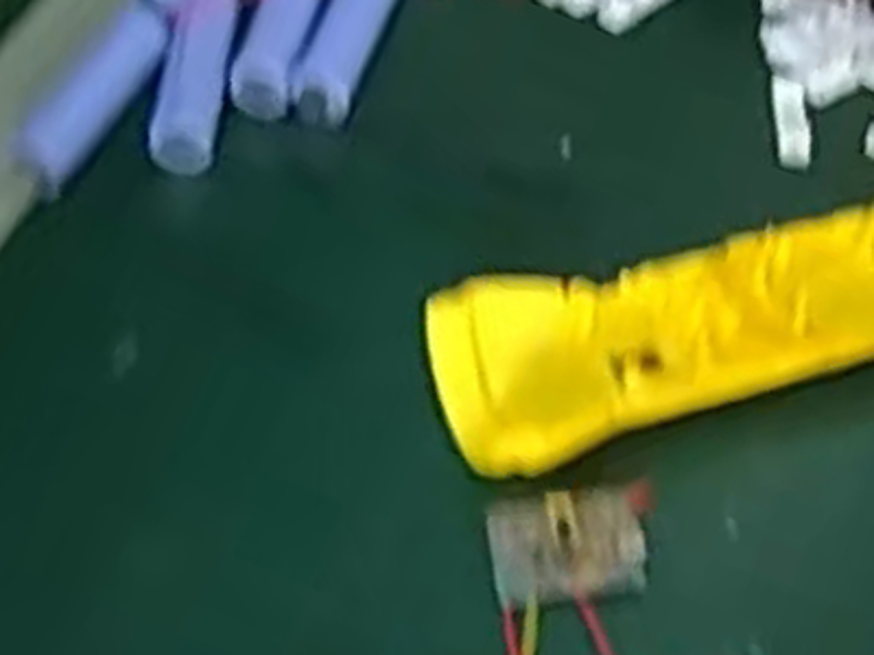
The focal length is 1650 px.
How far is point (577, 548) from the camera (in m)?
0.41
